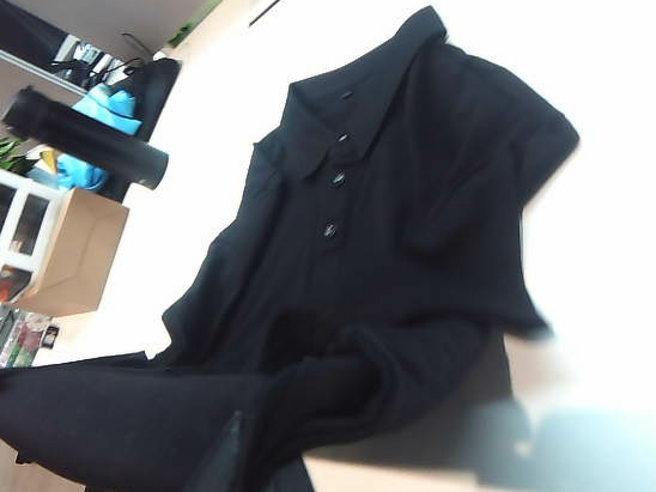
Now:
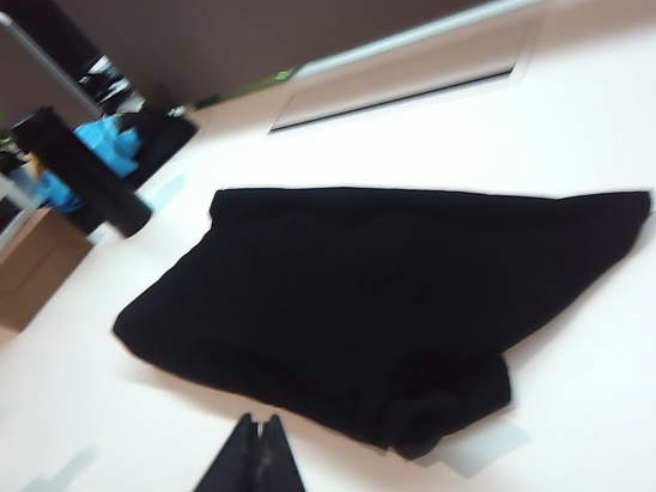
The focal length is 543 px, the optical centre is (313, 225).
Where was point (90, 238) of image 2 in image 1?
[124, 204]
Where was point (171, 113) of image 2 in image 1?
[152, 59]
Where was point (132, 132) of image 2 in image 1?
[122, 93]
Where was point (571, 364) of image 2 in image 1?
[635, 69]
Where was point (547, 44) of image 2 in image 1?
out of view
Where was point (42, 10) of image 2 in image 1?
out of view
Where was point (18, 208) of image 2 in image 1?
[46, 200]
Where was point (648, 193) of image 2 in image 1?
out of view
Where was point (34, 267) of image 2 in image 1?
[83, 247]
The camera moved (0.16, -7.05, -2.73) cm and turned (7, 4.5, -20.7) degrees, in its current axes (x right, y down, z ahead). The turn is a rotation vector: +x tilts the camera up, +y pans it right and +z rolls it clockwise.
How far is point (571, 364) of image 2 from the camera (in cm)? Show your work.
In image 1: (635, 69)
Lens distortion: small
Corrected for the turn = (635, 69) rotated by (-7, -4.5, 20.7) degrees = (597, 251)
Parallax in y = 251 - 364 = -113 px
Pixels from centre = 251 - 225 = 26 px
Depth = (focal length * move down - pixels from centre * move ahead) / parallax = (543 * (-7.05) - 26 * (-2.73)) / (-113) = (-3828.15 - (-70.98)) / (-113) = -3757.17 / (-113) = 33.2 cm
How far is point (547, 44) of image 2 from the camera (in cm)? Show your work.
In image 1: out of view, so can't triangulate
Estimated depth ≈ 57.8 cm
